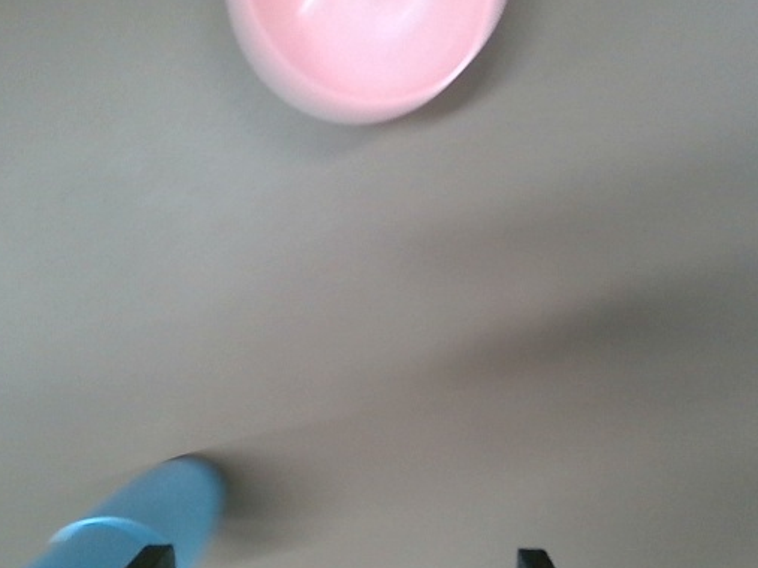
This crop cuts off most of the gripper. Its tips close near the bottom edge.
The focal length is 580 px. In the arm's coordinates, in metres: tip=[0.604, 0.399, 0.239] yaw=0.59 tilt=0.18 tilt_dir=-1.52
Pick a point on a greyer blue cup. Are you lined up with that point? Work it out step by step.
Greyer blue cup: at (171, 505)
Where the gripper would land: (402, 345)
Gap right in the picture ≈ -0.143 m
Gap up in the picture ≈ -0.087 m
Picture right, in the arm's axes = (cos(yaw), sin(yaw)) = (cos(0.59), sin(0.59)) = (0.831, 0.556)
Picture up, in the arm's axes = (-sin(yaw), cos(yaw)) = (-0.556, 0.831)
Move = gap right · picture right + gap up · picture up = -0.143 · (0.831, 0.556) + (-0.087) · (-0.556, 0.831) = (-0.070, -0.152) m
New position = tip + move = (0.604, 0.399) + (-0.070, -0.152) = (0.534, 0.247) m
Distance to move = √((-0.070)² + (-0.152)²) = 0.167 m
Lined up (within 0.02 m)? 0.167 ≥ 0.02, so no
